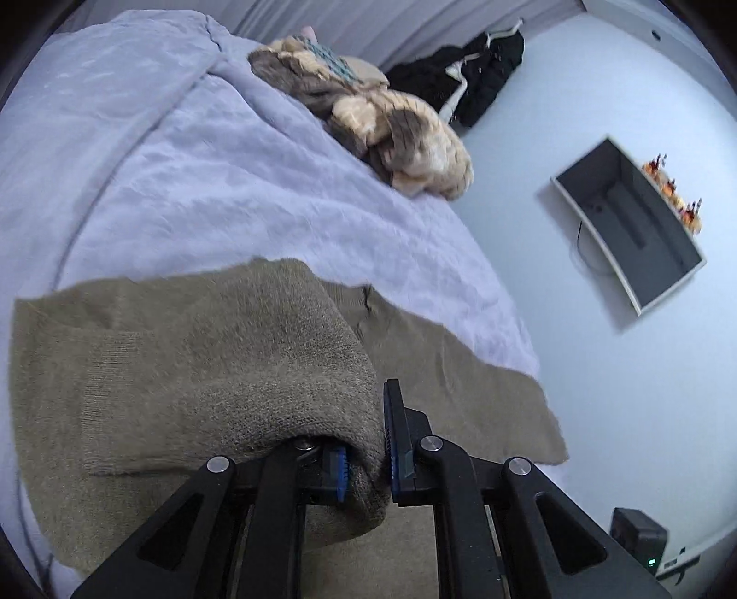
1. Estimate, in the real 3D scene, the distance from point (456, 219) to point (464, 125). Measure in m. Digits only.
1.180
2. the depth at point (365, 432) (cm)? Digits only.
8.6
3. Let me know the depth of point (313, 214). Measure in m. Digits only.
0.291
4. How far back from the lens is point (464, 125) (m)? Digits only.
1.342
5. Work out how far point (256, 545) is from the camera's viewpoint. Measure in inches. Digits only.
1.6
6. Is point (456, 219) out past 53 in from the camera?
No
